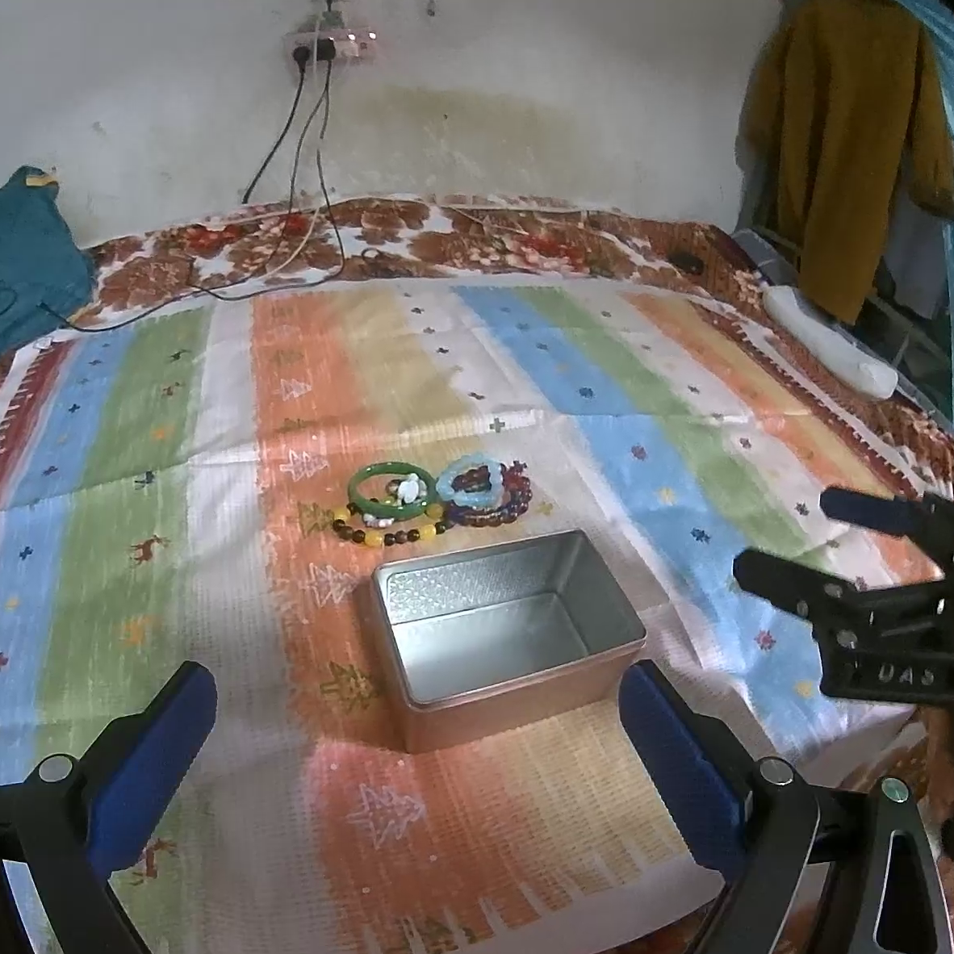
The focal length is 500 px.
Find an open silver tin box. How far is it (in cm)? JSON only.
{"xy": [604, 667], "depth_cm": 25.6}
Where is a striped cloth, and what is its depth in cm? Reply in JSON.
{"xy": [87, 498], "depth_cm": 38.2}
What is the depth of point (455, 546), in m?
0.39
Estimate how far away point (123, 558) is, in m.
0.34
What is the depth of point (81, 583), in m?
0.32
